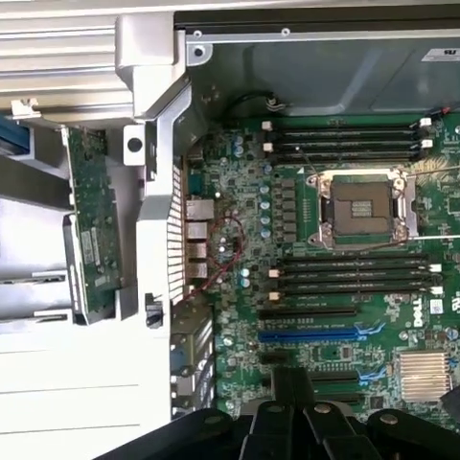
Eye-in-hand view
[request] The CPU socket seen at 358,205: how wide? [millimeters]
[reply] 85mm
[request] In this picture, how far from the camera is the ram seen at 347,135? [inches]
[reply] 14.2in
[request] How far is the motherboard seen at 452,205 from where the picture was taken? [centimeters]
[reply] 36.1cm
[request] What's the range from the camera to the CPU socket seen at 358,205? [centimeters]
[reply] 36.1cm
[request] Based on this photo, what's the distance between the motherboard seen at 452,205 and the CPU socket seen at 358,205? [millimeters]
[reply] 91mm
